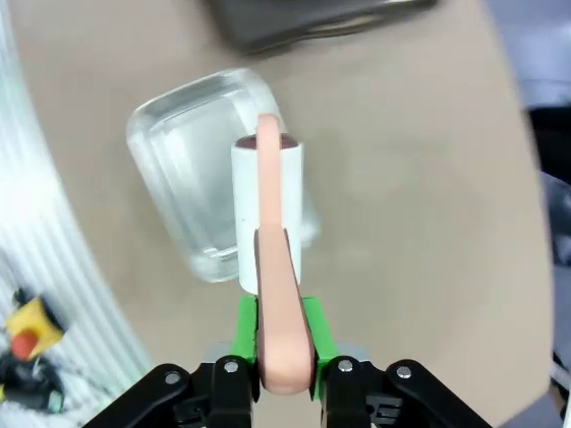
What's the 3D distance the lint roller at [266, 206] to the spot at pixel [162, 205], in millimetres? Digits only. 184
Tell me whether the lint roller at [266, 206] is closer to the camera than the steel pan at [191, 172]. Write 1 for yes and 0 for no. 1
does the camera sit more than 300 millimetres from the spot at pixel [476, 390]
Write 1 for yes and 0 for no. 1
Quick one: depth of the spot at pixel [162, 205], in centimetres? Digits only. 33.2
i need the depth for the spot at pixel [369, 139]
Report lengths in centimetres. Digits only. 41.0
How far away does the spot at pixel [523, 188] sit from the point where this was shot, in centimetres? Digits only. 45.4
